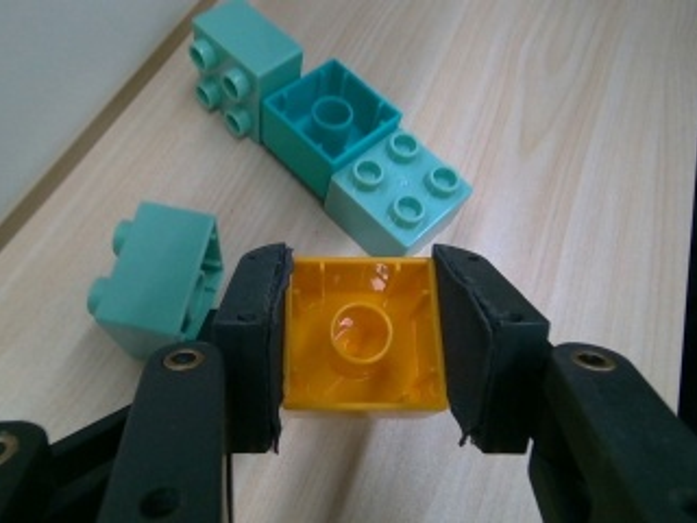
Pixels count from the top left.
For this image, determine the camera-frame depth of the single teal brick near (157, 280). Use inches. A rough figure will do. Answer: Roughly 4 in from the viewpoint.
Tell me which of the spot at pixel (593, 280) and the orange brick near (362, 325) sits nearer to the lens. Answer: It's the orange brick near (362, 325).
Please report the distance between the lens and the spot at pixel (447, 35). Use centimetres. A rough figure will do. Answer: Depth: 21 cm.
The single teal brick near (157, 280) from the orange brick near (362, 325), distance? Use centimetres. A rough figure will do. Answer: They're about 5 cm apart.
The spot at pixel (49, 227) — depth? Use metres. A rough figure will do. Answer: About 0.14 m from the camera.
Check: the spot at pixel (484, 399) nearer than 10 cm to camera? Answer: yes
